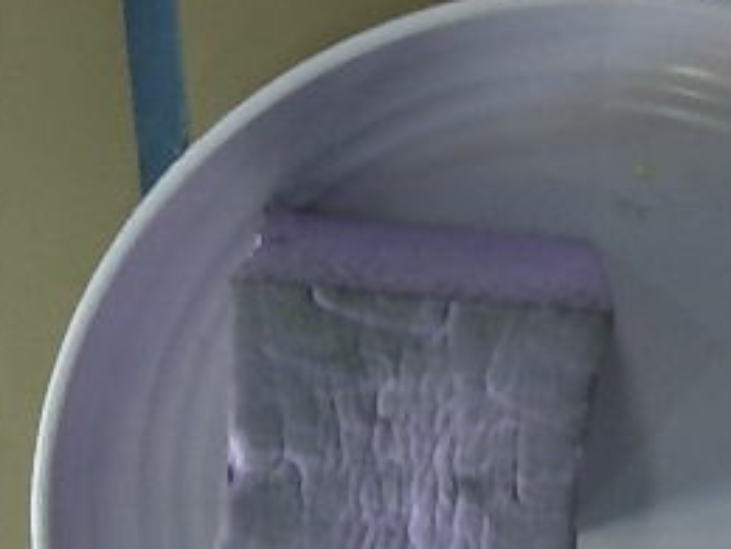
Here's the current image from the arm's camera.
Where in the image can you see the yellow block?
no yellow block visible
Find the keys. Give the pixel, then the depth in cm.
keys not found
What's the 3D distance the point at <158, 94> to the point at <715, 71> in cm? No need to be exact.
10
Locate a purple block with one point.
<411, 485>
